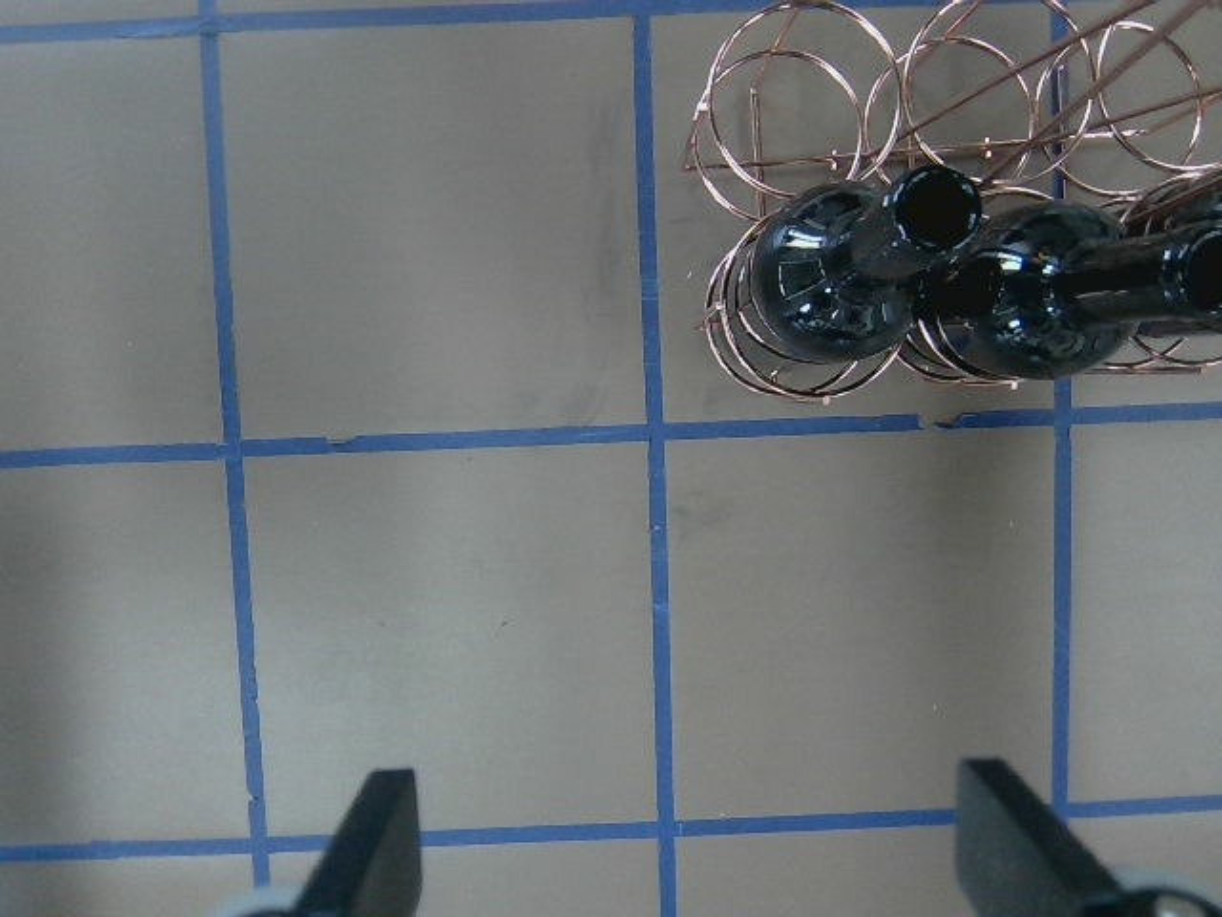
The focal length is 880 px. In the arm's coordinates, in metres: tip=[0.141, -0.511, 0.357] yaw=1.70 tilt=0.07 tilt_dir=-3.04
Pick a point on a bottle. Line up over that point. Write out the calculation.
Bottle: pixel (837, 256)
Where the gripper would land: (637, 545)
Offset right in the image ≈ 0.070 m
Offset up in the image ≈ 0.126 m
Image right, in the arm's axes = (cos(yaw), sin(yaw)) = (cos(1.70), sin(1.70)) = (-0.129, 0.992)
Image up, in the arm's axes = (-sin(yaw), cos(yaw)) = (-0.992, -0.129)
Move = offset right * image right + offset up * image up = 0.070 * (-0.129, 0.992) + 0.126 * (-0.992, -0.129) = (-0.134, 0.053) m
New position = tip + move = (0.141, -0.511) + (-0.134, 0.053) = (0.007, -0.458) m
Distance to move = sqrt((-0.134)^2 + 0.053^2) = 0.144 m
Lined up already (within 0.02 m)? 0.144 >= 0.02, so no
